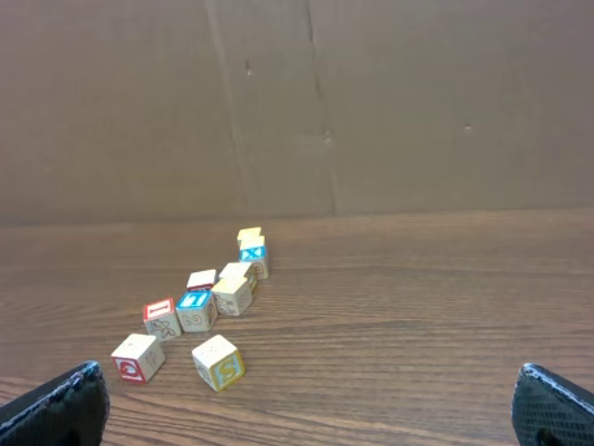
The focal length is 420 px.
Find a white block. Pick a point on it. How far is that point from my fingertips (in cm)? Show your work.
Where the fingertips would meet: at (306, 386), depth ≈ 9.5 cm
White block: at (162, 326), depth ≈ 42.3 cm
Forward = object depth − fingertip depth = 42.3 − 9.5 = 32.8 cm
Right of the fingertips ≈ -14.6 cm
Down from the fingertips ≈ 6.0 cm
Total distance = √(forward² + right² + down²) = √(32.8² + (-14.6)² + 6.0²) = 36.4 cm
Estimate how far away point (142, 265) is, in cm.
60.0
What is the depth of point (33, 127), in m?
0.76
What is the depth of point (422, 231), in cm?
55.8
